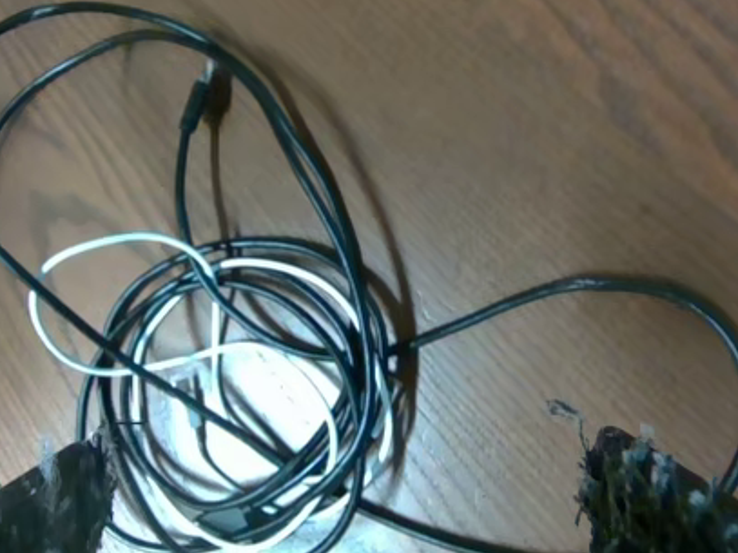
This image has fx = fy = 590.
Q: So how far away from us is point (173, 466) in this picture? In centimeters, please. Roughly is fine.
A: 28cm
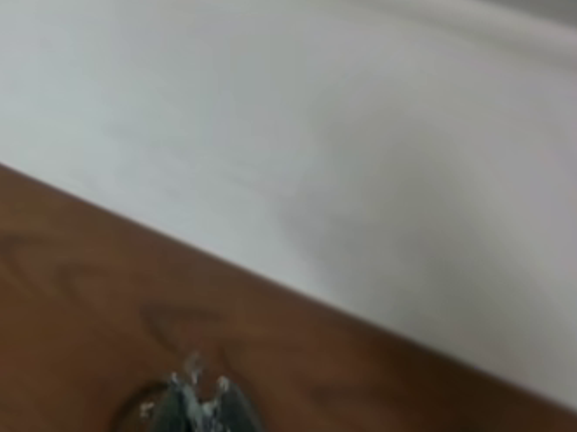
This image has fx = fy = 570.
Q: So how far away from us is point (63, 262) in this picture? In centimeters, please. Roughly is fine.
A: 63cm
